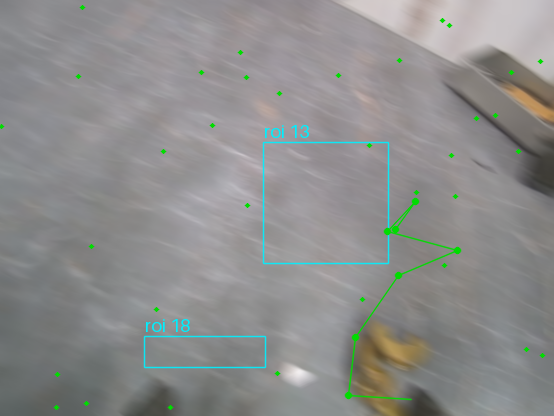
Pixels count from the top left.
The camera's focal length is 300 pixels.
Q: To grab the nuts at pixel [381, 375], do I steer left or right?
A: right
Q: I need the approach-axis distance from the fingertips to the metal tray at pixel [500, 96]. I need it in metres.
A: 0.285
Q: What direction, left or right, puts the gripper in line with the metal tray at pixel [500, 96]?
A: right
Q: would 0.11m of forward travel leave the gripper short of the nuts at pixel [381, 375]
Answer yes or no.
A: no
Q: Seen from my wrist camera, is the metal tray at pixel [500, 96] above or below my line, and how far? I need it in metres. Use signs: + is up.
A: +0.055
